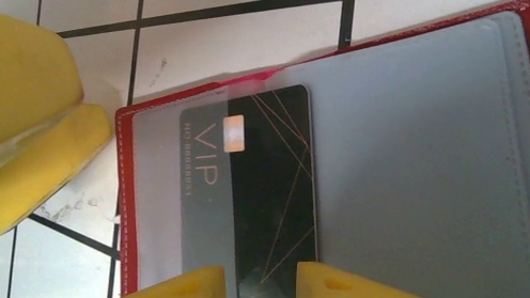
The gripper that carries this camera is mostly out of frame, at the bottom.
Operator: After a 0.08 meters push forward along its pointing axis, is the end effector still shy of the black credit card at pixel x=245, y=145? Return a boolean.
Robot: False
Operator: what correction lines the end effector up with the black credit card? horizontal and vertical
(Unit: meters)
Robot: 0.004 left and 0.012 up
